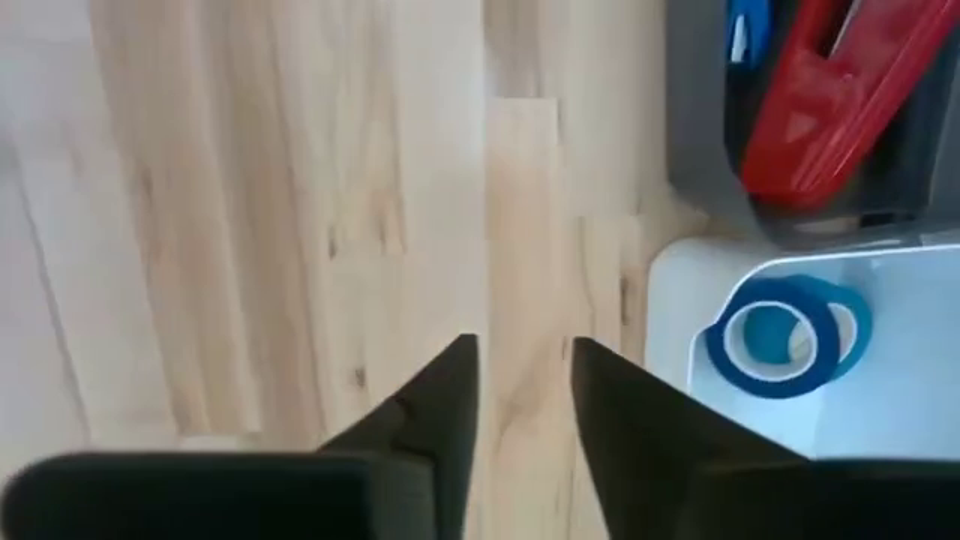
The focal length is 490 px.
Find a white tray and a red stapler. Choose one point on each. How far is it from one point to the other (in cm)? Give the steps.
White tray: at (900, 405), depth: about 26.5 cm
Red stapler: at (825, 90), depth: about 21.2 cm
Gap in the image plane: about 17.2 cm
Depth gap = 26.5 - 21.2 = 5.3 cm
Distance = sqrt(gap in the image plane^2 + depth gap^2) = sqrt(17.2^2 + 5.3^2) = 18.0 cm
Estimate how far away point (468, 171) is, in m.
0.25
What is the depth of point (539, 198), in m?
0.26
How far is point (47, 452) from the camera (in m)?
0.26
